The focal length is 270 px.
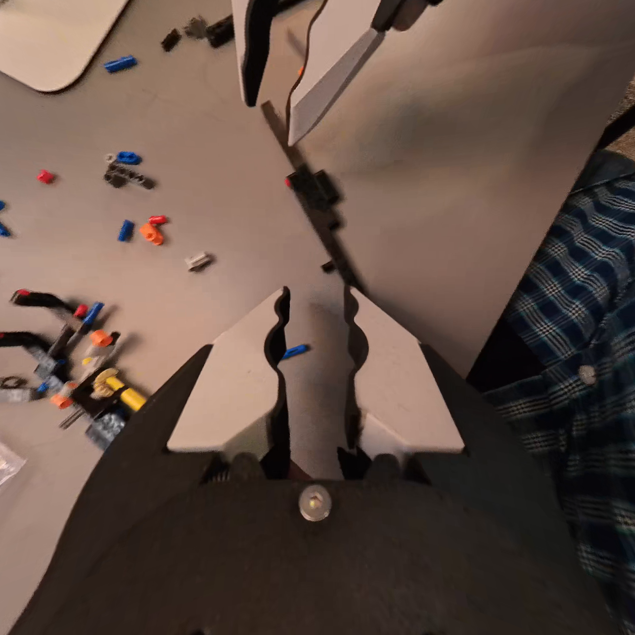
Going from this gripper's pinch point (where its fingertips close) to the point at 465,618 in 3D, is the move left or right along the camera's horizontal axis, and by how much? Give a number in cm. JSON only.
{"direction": "right", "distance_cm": 2.1}

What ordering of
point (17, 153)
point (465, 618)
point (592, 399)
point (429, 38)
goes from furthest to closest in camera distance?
point (17, 153)
point (429, 38)
point (592, 399)
point (465, 618)

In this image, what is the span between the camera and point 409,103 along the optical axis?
0.180 metres

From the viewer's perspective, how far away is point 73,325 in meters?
0.177

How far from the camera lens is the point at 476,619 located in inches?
1.46

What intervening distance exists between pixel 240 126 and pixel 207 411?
0.669 ft

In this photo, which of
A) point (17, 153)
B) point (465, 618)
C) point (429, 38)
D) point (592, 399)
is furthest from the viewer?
point (17, 153)

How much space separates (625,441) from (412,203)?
15.8 cm

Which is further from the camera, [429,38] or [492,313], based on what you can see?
[429,38]

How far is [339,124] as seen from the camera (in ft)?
0.604

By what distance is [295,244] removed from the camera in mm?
179

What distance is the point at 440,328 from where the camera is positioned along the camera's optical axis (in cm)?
16.4

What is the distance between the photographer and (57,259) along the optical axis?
19.5 cm

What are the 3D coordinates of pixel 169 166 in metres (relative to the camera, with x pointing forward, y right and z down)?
(0.194, -0.108, -0.110)

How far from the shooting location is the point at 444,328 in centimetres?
16.4

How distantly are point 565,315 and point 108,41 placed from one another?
0.394m

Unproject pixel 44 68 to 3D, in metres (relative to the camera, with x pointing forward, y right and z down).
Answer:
(0.209, -0.215, -0.196)

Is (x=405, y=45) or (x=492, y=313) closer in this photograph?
(x=492, y=313)

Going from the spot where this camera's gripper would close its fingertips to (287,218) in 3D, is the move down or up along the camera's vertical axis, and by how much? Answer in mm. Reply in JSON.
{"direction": "up", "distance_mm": 52}

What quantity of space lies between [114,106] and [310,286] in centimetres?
20.7

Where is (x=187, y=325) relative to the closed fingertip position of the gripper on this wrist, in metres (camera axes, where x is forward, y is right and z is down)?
(0.029, -0.089, 0.021)

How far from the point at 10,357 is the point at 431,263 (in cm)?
30.0

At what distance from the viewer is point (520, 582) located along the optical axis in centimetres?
4.0

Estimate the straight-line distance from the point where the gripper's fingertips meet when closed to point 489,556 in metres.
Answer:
0.125

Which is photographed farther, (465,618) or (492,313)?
(492,313)

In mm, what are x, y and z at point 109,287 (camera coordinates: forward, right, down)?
(189, -148, -21)

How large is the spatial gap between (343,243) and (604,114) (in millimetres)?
180
